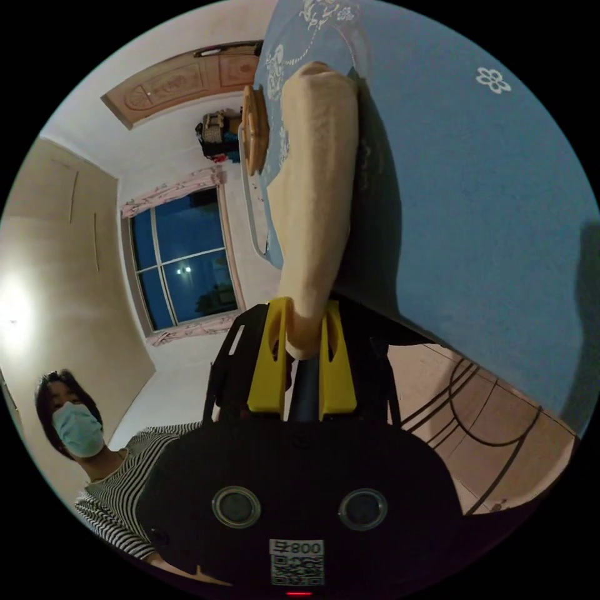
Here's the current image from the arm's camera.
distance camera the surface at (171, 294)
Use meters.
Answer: 3.18 m.
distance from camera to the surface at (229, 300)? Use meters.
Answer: 3.48 m.
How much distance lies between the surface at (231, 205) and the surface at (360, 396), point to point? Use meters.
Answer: 3.52 m.
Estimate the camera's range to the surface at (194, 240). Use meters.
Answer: 2.96 m.
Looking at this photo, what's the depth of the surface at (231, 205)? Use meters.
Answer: 2.75 m.
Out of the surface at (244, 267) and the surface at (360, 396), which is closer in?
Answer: The surface at (360, 396).
